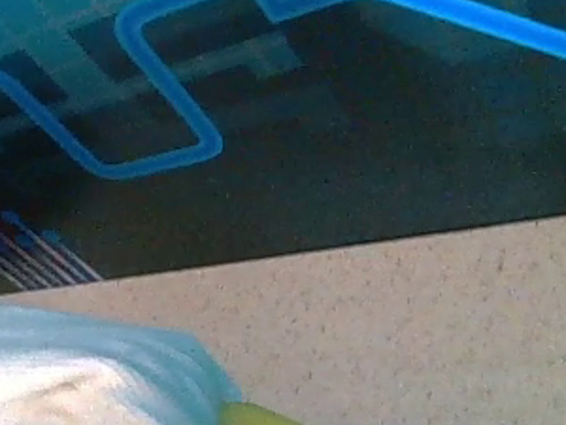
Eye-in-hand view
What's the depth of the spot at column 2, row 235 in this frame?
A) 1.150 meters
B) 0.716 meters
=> B)
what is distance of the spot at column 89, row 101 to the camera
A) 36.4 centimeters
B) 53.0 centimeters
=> B)
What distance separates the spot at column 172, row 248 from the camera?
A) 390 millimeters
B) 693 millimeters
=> B)
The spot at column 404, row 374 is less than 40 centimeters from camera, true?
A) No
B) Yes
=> A)
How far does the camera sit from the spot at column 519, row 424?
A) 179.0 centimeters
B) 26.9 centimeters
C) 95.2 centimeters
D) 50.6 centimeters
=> D)
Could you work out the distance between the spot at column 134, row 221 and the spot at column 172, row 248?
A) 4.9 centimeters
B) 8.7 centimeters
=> A)
